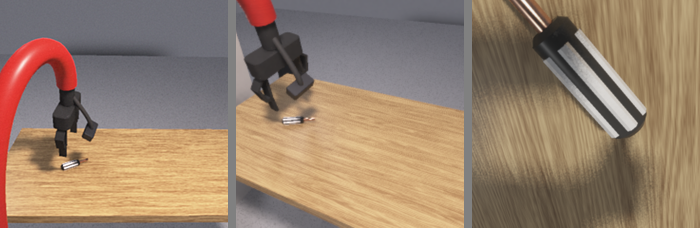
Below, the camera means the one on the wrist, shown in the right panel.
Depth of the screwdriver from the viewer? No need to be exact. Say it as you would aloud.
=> One hundred thirty-seven millimetres.
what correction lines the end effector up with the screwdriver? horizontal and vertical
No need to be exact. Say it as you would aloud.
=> Right by nineteen millimetres and up by twenty-five millimetres.
